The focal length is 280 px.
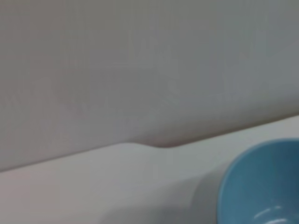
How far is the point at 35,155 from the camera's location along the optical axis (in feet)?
0.982

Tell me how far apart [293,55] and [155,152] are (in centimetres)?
18.5

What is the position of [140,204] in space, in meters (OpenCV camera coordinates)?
(-0.005, 0.088, 0.275)

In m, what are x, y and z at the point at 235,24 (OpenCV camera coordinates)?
(0.081, -0.081, 0.260)

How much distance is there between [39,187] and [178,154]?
0.148m

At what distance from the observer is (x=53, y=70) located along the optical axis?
0.236 meters

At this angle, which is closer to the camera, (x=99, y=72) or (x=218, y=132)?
(x=99, y=72)

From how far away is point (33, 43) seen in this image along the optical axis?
21.5cm

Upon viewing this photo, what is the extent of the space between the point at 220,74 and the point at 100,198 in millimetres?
176

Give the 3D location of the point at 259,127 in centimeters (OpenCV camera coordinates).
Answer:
(13.6, 1.7, 34.7)

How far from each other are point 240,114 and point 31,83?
0.818ft

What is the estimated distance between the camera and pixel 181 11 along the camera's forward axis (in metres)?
0.234

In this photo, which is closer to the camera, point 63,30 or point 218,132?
point 63,30

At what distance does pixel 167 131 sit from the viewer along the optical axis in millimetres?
340

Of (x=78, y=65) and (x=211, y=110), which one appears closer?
(x=78, y=65)

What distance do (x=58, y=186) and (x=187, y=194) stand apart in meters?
0.129

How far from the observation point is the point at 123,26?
0.227m

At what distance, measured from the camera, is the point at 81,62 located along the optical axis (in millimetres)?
239

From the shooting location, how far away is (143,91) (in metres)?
0.283

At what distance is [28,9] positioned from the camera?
7.72 inches
